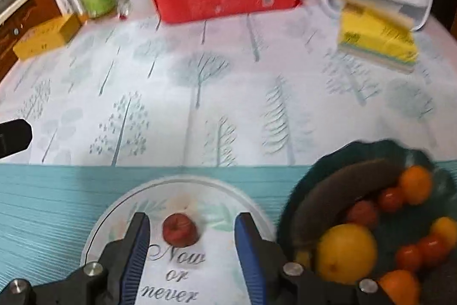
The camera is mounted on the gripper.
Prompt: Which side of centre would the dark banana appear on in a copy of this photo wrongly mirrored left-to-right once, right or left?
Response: left

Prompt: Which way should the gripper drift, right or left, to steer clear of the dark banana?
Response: left

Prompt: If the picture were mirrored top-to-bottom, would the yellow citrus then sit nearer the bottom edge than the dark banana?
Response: no

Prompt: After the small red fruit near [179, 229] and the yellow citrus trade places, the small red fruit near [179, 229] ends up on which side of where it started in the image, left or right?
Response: right

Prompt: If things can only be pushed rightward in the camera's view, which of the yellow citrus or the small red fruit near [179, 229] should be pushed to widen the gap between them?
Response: the yellow citrus

